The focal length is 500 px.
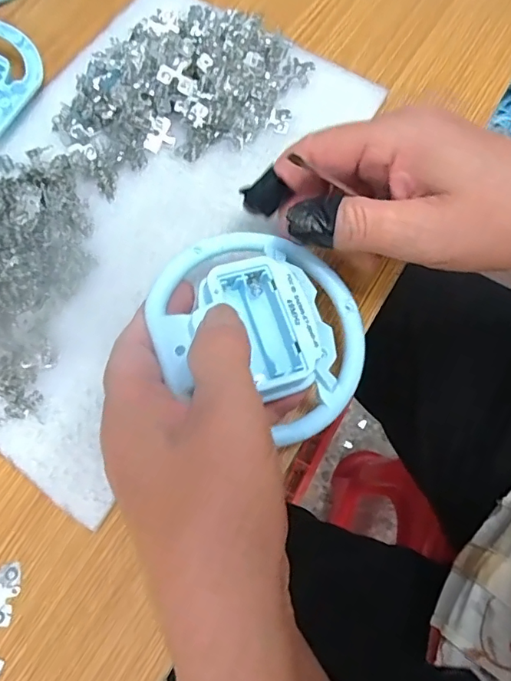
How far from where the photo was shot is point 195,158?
304 millimetres

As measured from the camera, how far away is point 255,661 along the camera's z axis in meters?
0.151

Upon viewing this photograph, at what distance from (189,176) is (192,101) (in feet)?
0.153

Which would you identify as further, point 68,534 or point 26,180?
point 26,180

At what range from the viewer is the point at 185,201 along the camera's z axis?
29.3 centimetres

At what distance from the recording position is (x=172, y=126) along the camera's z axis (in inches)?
12.08

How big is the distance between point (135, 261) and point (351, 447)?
83.3 centimetres

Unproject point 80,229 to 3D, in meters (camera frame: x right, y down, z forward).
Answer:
(-0.097, -0.062, 0.282)

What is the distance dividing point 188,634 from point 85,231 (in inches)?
8.27

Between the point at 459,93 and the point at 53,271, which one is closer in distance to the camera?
the point at 53,271

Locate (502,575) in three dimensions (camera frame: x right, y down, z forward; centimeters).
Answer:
(14.6, 13.9, 29.8)

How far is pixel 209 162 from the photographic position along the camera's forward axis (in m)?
0.304

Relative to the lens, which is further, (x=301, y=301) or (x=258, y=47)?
(x=258, y=47)

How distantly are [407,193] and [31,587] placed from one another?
0.245m

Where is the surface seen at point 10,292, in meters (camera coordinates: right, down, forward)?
(-0.127, -0.025, 0.263)

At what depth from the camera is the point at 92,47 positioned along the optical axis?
32.6 cm

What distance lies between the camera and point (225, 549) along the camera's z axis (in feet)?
0.513

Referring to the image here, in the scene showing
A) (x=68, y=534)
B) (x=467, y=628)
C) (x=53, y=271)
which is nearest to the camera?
(x=68, y=534)

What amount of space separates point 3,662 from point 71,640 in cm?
3.1

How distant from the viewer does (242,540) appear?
6.17 inches

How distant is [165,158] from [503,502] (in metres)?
0.324

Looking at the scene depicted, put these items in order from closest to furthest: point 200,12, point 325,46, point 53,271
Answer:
point 53,271
point 200,12
point 325,46

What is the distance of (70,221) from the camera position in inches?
11.10
